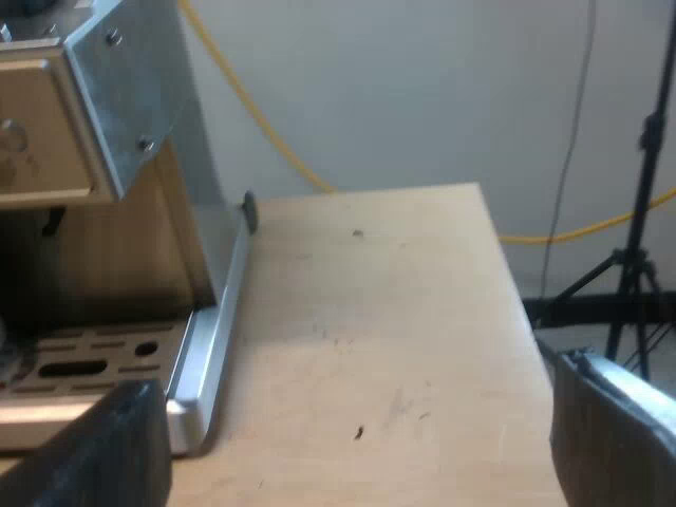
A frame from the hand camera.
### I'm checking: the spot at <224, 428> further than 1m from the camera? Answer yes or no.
No

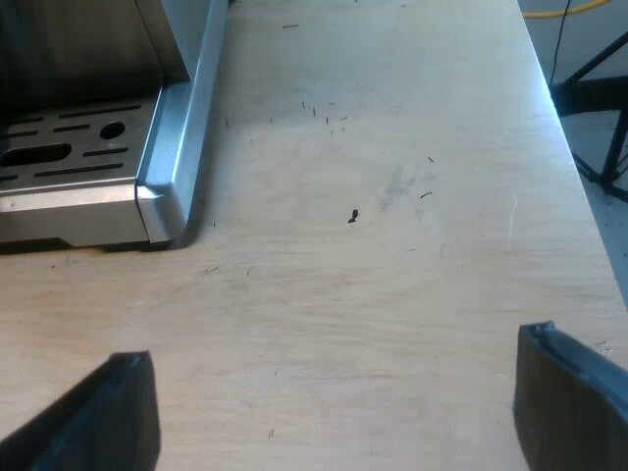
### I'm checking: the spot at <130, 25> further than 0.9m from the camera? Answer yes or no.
No

